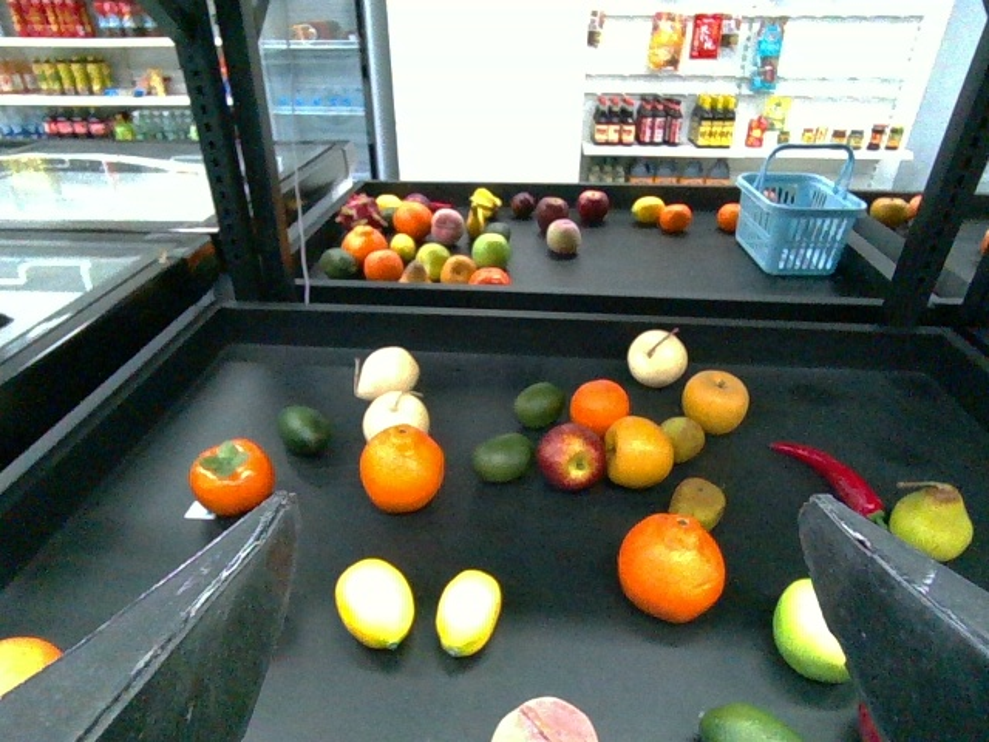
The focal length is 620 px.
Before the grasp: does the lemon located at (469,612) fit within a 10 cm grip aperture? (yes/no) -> Yes
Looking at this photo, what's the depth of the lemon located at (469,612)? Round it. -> Roughly 55 cm from the viewpoint.
